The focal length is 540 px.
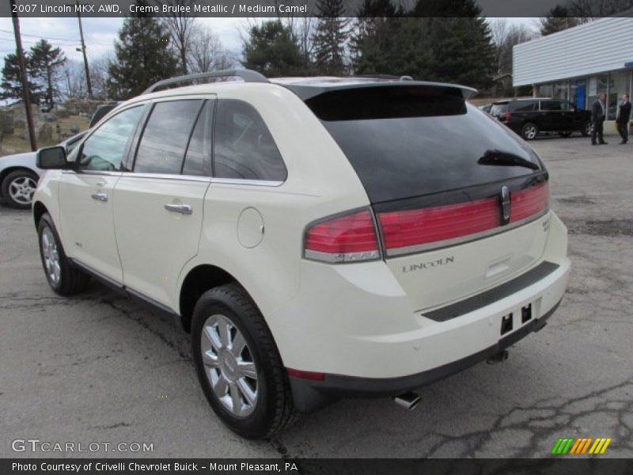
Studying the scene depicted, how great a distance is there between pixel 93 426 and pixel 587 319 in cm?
352

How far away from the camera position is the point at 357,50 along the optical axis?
54.9 meters

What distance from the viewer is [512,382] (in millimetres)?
3240

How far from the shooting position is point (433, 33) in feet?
170

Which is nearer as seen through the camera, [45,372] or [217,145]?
[217,145]

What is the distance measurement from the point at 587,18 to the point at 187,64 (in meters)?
42.8

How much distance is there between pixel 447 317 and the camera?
2350 millimetres

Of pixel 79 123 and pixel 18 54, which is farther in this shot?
pixel 79 123

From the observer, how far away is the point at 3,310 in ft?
15.4

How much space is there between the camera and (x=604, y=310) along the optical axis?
427cm

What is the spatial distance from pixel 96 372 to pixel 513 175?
2.83m

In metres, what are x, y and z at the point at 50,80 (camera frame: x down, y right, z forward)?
(-21.35, -36.20, 73.00)

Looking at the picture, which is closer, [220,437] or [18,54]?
[220,437]

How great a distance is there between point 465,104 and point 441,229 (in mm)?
1105

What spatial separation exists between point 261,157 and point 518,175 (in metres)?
1.34

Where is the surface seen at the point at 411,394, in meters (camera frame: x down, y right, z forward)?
(0.70, 0.42, 2.38)

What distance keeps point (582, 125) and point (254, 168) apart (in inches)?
968

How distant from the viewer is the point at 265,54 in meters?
43.6

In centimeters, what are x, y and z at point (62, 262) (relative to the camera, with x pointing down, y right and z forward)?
(22, -224, 473)

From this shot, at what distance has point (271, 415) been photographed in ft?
8.25

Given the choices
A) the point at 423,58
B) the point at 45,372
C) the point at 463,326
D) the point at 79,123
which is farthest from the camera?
the point at 423,58

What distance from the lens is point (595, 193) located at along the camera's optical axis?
9406mm

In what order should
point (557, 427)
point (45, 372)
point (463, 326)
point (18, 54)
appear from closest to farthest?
point (463, 326), point (557, 427), point (45, 372), point (18, 54)
